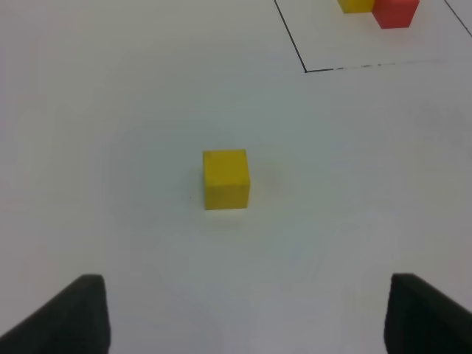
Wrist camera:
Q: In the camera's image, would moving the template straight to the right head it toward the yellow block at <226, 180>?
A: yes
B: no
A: B: no
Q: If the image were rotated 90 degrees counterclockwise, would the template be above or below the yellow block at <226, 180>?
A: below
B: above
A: B: above
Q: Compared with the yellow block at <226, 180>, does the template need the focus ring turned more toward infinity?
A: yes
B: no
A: A: yes
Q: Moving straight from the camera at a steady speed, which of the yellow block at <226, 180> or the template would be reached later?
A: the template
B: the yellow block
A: A: the template
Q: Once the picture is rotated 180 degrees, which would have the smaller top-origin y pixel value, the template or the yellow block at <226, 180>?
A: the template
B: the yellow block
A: B: the yellow block
